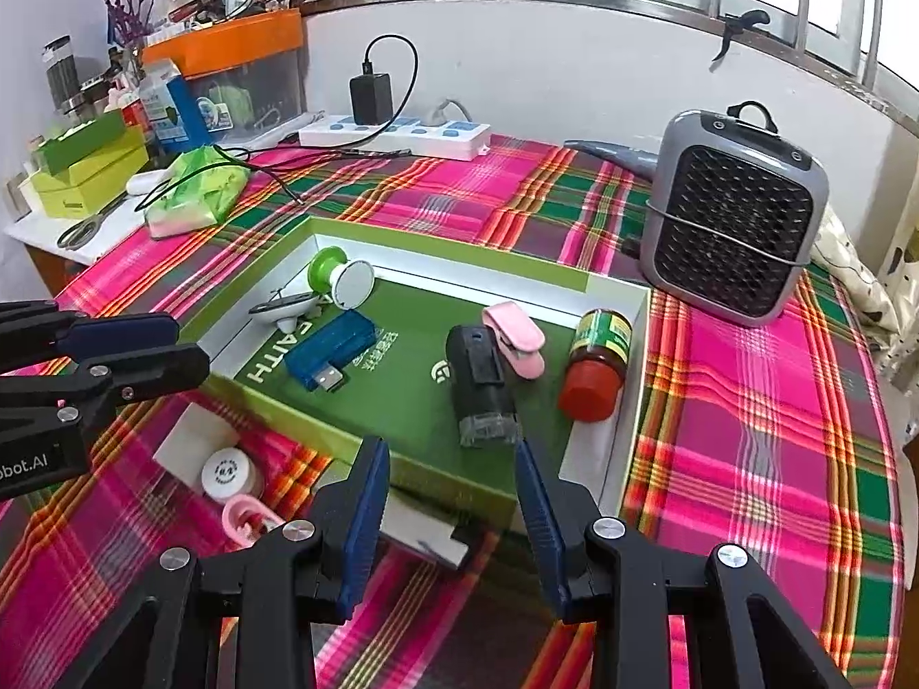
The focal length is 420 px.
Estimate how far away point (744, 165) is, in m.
0.18
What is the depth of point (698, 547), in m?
0.15
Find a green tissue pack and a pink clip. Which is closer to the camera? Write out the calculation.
Green tissue pack: at (201, 193), depth ~ 34.8 cm
Pink clip: at (521, 339), depth ~ 21.1 cm
Comparison: 21.1 < 34.8
Closer to the camera: pink clip
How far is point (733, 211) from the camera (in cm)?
20.1
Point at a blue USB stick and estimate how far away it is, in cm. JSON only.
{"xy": [315, 360], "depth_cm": 21.6}
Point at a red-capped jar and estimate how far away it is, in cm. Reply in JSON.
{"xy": [597, 363], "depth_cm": 19.0}
